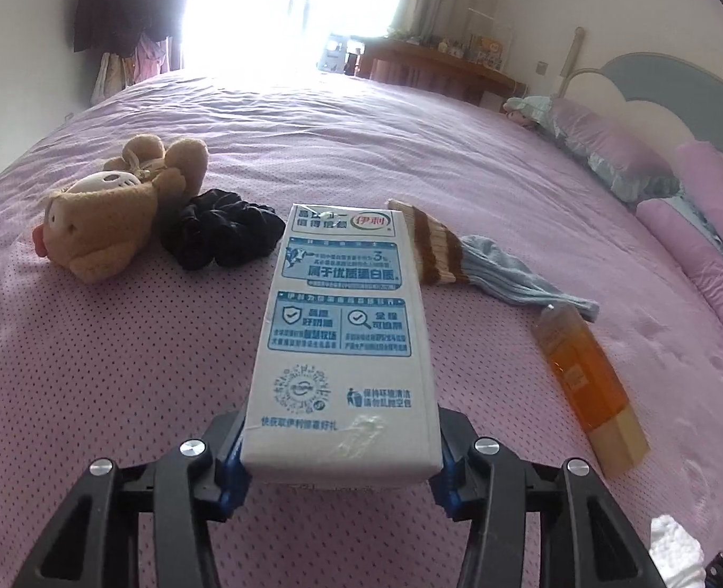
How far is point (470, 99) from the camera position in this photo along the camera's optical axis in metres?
2.044

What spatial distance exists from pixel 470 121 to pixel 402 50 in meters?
1.046

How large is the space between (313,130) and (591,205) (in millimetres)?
624

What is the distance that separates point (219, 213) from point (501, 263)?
0.678 feet

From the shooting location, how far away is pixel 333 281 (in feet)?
0.362

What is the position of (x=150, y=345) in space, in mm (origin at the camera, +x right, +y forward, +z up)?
(-100, 131, -24)

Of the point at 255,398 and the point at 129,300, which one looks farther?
the point at 129,300

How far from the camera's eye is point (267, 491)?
0.334ft

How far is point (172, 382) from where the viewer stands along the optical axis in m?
0.122

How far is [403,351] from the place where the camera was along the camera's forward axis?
0.095 m

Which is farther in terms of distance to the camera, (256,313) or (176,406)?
(256,313)

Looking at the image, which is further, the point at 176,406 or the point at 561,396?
the point at 561,396

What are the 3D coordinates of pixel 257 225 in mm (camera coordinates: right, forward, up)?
(-58, 173, 39)

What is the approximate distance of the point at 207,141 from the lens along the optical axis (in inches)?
13.02

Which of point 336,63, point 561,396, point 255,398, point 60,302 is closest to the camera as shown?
point 255,398

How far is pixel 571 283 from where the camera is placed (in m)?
0.273

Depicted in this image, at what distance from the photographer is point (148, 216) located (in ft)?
0.503

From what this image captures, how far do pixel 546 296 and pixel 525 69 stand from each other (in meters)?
2.213

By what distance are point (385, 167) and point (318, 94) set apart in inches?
16.78

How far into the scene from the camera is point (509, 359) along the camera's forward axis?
0.179 m

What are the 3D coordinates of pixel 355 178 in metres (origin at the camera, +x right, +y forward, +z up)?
(-0.005, 0.308, 0.114)

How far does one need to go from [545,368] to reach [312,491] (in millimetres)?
160

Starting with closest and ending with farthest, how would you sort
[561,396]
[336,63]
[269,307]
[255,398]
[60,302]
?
[255,398] → [269,307] → [60,302] → [561,396] → [336,63]
